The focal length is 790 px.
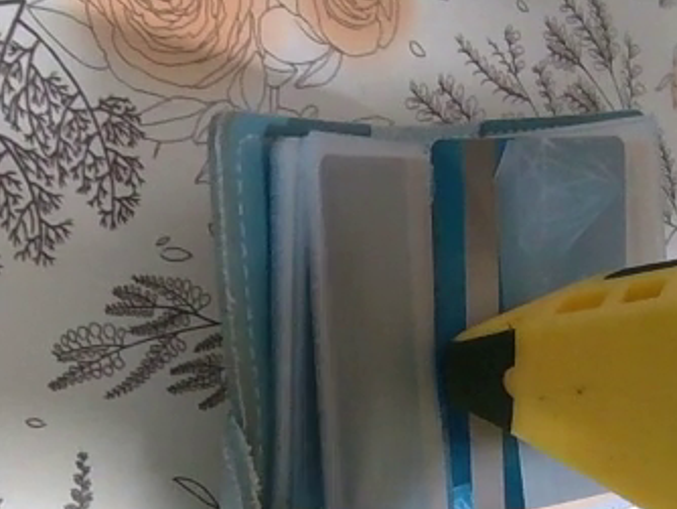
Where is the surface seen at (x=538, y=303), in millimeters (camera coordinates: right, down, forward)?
(40, 10, 165)

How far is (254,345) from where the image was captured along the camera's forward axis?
113 mm

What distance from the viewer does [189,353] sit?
145mm

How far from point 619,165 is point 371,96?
0.183 feet

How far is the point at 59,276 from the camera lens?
0.431ft

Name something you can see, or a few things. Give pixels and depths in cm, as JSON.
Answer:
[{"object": "teal-striped card", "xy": [483, 244], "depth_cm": 16.5}]

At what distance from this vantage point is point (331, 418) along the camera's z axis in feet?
0.407

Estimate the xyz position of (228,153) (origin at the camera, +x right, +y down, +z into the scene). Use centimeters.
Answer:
(-1.6, -1.4, 11.4)

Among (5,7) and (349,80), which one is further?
(349,80)

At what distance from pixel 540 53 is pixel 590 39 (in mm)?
21

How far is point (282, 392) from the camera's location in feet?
0.383

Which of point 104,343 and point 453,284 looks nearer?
point 104,343

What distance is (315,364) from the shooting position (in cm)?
12.3

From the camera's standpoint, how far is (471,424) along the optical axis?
16.4 cm

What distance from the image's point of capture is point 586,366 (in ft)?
0.501

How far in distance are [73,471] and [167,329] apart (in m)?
0.030

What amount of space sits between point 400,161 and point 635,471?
0.075 metres

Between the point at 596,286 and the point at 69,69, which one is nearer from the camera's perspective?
the point at 69,69
